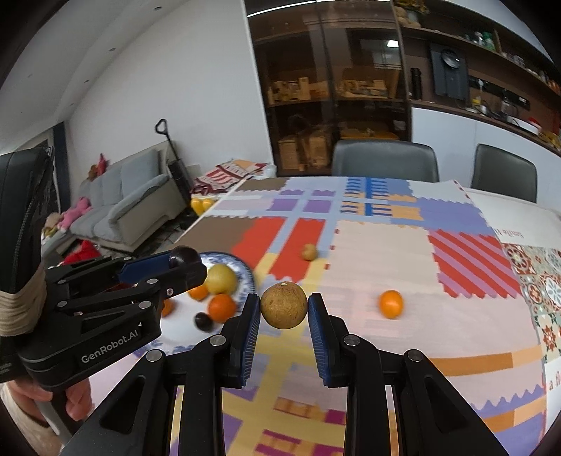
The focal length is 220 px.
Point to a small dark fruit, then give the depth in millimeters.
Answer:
[204, 321], 257 millimeters

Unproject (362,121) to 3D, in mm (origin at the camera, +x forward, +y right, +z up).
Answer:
(1101, 470, 728)

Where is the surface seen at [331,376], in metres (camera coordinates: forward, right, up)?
(0.063, 0.016, -0.046)

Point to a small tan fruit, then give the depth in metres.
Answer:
(310, 251), 0.344 metres

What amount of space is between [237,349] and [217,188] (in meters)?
1.398

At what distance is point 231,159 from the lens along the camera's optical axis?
1743 millimetres

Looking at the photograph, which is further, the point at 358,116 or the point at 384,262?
the point at 358,116

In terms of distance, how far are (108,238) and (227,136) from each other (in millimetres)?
1462

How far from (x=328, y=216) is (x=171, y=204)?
196.7cm

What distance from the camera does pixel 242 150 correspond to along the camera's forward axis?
5.453 feet

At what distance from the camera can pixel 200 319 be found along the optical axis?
25.8cm

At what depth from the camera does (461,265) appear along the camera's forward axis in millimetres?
276

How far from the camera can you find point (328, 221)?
0.439 m

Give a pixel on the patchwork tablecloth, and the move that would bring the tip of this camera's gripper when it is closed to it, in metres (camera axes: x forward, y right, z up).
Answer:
[378,246], offset (0.227, 0.165, 0.029)

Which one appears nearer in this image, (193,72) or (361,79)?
(361,79)

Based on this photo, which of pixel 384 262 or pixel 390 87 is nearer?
pixel 384 262

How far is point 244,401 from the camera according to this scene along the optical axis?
18.6 cm

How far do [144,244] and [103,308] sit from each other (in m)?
2.230

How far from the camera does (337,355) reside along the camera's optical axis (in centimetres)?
6.8

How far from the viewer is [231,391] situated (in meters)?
0.196
